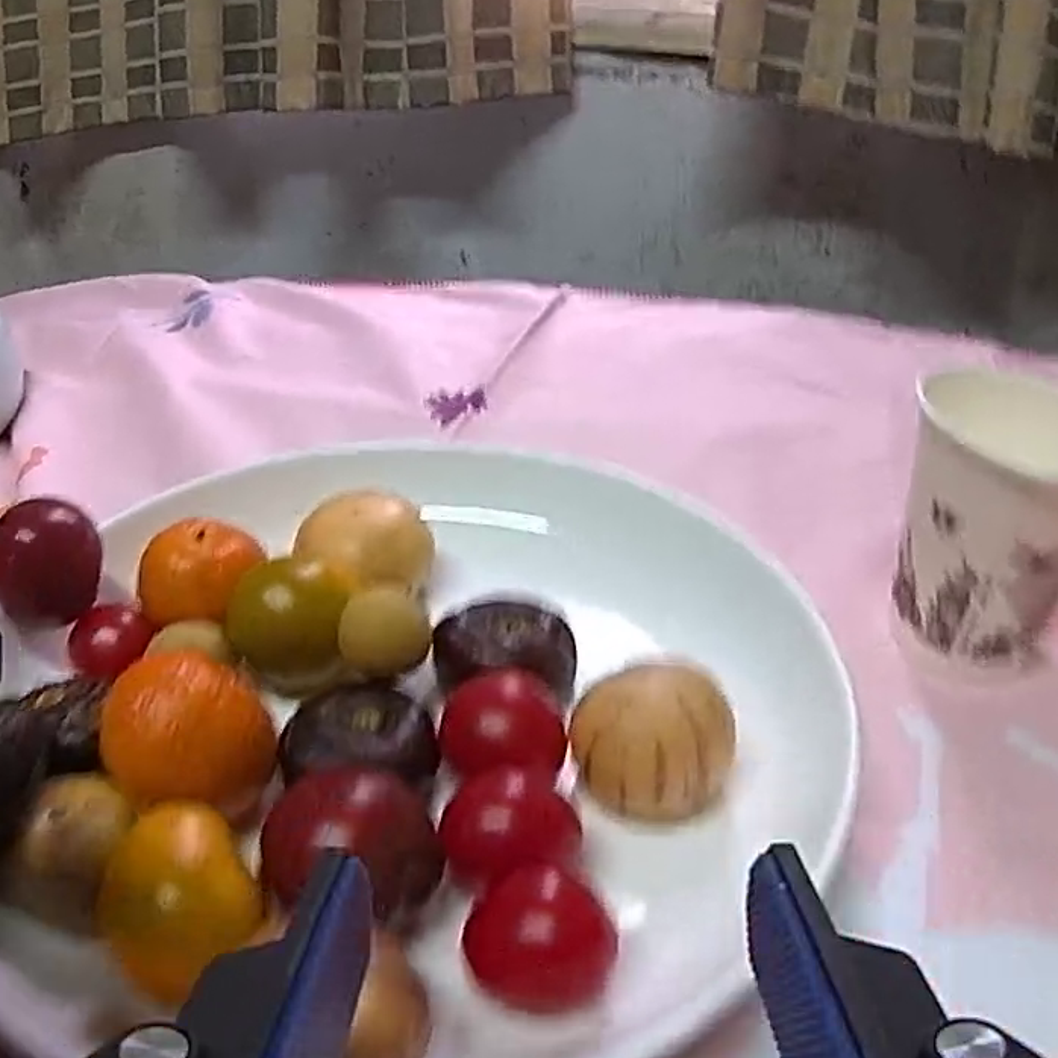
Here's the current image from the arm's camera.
When the paper cup and the small red tomato at [538, 940] are compared by distance to the camera, the closer is the small red tomato.
Width-wise, the small red tomato at [538, 940] comes in at 31mm.
From the lens, the white oval plate is about 302mm away.
